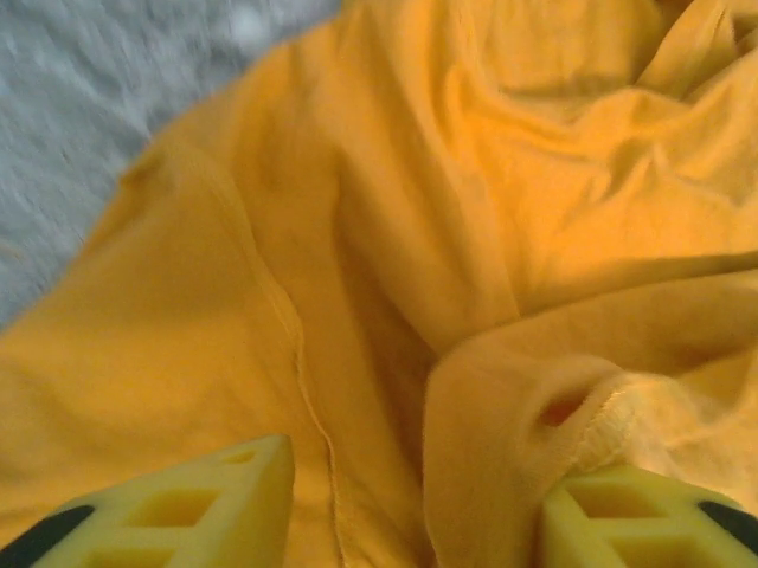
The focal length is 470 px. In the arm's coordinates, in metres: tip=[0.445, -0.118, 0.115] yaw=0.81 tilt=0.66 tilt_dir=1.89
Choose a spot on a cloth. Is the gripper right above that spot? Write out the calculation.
Cloth: pixel (443, 251)
Going straight down, the gripper lands at: (312, 404)
Offset right in the picture ~ 0.042 m
Offset up in the picture ~ 0.056 m
Picture right, in the arm's axes = (cos(yaw), sin(yaw)) = (cos(0.81), sin(0.81)) = (0.689, 0.724)
Picture up, in the arm's axes = (-sin(yaw), cos(yaw)) = (-0.724, 0.689)
Move = offset right * picture right + offset up * picture up = 0.042 * (0.689, 0.724) + 0.056 * (-0.724, 0.689) = (-0.012, 0.069) m
Goal = tip + move = (0.445, -0.118) + (-0.012, 0.069) = (0.433, -0.049) m
Length of the move = sqrt((-0.012)**2 + 0.069**2) = 0.070 m
Lined up (within 0.02 m)? 0.070 >= 0.02, so no
